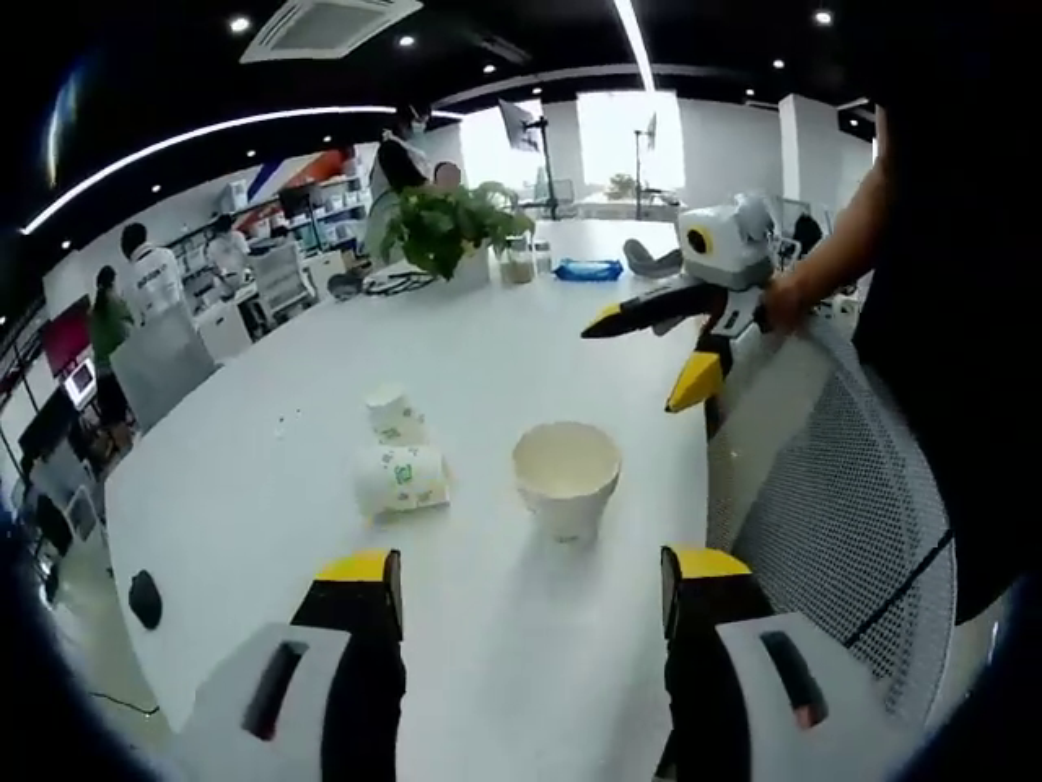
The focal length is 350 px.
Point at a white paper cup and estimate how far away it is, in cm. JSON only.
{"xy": [565, 463], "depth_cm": 24.7}
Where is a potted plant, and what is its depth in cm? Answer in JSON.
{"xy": [450, 227], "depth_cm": 71.9}
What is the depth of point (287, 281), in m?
2.358
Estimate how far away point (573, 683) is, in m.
0.175
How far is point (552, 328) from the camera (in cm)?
62.9
